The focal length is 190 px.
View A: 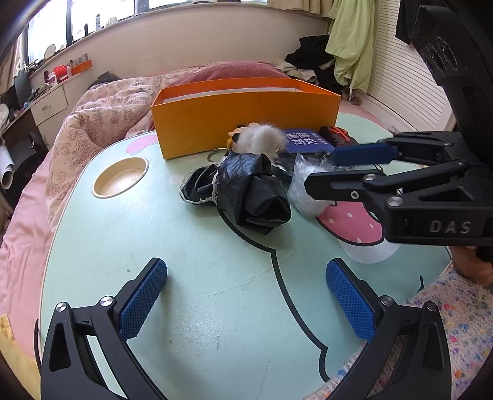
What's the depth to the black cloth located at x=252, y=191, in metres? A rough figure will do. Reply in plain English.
In camera coordinates, the black cloth located at x=252, y=191 has a depth of 0.11 metres.
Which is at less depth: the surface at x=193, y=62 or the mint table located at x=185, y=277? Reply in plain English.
In this photo, of the surface at x=193, y=62 and the mint table located at x=185, y=277, the one closer to the camera is the mint table located at x=185, y=277.
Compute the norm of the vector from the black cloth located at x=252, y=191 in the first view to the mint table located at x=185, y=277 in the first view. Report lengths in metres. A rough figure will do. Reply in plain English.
The Euclidean distance from the black cloth located at x=252, y=191 in the first view to the mint table located at x=185, y=277 in the first view measures 0.07 metres.
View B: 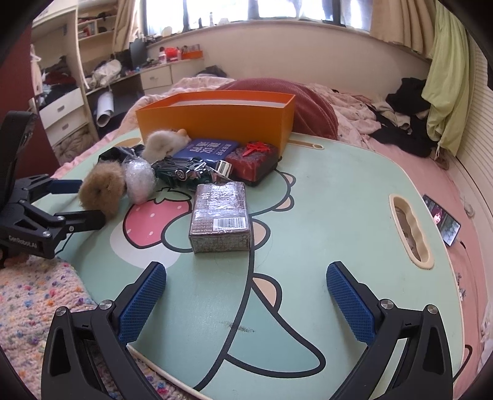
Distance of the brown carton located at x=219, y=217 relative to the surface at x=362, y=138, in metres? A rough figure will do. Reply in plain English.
The straight-line distance between the surface at x=362, y=138 and the brown carton located at x=219, y=217 is 0.68 metres.
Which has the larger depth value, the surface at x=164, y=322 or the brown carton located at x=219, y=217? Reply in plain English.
For the surface at x=164, y=322 versus the brown carton located at x=219, y=217, the deeper object is the brown carton located at x=219, y=217.
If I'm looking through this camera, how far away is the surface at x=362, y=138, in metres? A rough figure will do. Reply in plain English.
The surface at x=362, y=138 sits 0.57 metres from the camera.
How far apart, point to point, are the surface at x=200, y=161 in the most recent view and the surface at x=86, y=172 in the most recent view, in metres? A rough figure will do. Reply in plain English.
The direct distance between the surface at x=200, y=161 in the most recent view and the surface at x=86, y=172 in the most recent view works out to 0.23 metres.
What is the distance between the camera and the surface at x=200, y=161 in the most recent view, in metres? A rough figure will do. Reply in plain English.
The surface at x=200, y=161 in the most recent view appears at a camera distance of 0.18 metres.
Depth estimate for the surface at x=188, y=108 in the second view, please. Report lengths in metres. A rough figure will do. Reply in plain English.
Relative to the camera, the surface at x=188, y=108 in the second view sits at a depth of 0.22 metres.
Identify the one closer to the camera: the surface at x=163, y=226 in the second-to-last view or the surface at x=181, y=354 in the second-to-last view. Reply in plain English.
In the depth comparison of the surface at x=163, y=226 in the second-to-last view and the surface at x=181, y=354 in the second-to-last view, the closer one is the surface at x=181, y=354 in the second-to-last view.
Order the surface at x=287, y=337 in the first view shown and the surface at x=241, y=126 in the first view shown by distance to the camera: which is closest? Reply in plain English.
Of the surface at x=241, y=126 in the first view shown and the surface at x=287, y=337 in the first view shown, the one nearer the lens is the surface at x=287, y=337 in the first view shown.
